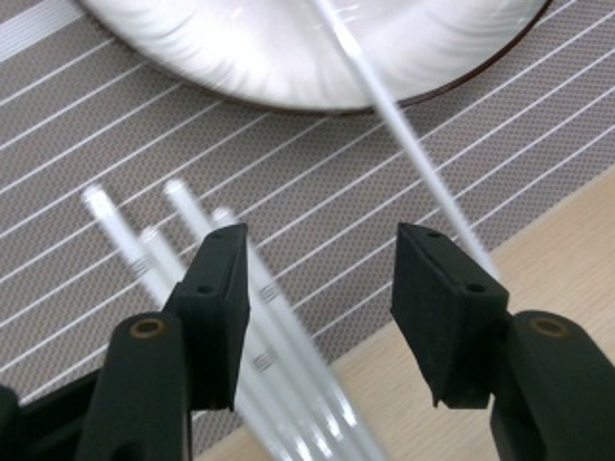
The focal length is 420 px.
Q: Is the separation between the spot at <223, 277> and the camera under 0.039 meters?
A: No
B: Yes
A: A
Q: Estimate the camera's range to the spot at <181, 91>.
A: 0.282 meters
B: 0.146 meters
C: 0.546 meters
D: 1.055 meters
A: B
Q: From the spot at <181, 91>, how far is the spot at <120, 33>?
A: 0.016 meters
B: 0.003 meters
C: 0.007 meters
D: 0.035 meters
A: D
Q: The spot at <608, 285> and the spot at <120, 33>: which one is nearer to the camera?
A: the spot at <608, 285>
B: the spot at <120, 33>
A: B
Q: Please report the distance between the lens and the spot at <39, 225>.
A: 0.095 meters
B: 0.138 meters
C: 0.065 meters
D: 0.045 meters
A: B
Q: Range to the spot at <252, 194>?
A: 0.054 meters
B: 0.090 meters
C: 0.149 meters
A: C
